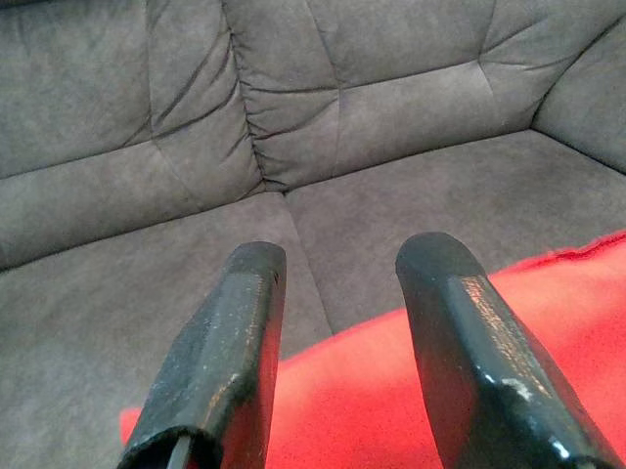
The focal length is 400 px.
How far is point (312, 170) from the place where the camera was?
64.3cm

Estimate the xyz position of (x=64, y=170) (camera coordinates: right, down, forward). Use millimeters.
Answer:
(-348, -87, 548)

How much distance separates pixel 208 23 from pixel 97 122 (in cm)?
20.4

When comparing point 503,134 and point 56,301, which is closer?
point 56,301

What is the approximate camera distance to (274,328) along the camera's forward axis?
0.073m

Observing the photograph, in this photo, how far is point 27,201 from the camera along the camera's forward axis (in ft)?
1.795

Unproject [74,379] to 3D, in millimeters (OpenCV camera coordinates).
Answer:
(-247, 150, 406)

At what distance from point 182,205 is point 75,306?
7.90 inches

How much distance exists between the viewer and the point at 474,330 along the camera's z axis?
2.47 inches

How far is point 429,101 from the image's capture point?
2.046ft

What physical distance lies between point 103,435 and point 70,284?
237 millimetres

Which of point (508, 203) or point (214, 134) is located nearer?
point (508, 203)

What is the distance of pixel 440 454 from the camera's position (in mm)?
77

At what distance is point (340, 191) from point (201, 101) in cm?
24.2

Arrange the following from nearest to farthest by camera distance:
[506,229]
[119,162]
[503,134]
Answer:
1. [506,229]
2. [119,162]
3. [503,134]

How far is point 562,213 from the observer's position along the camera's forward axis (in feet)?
1.609

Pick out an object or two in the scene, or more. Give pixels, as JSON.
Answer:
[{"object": "red cloth", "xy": [547, 323]}]

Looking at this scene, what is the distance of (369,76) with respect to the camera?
603 millimetres
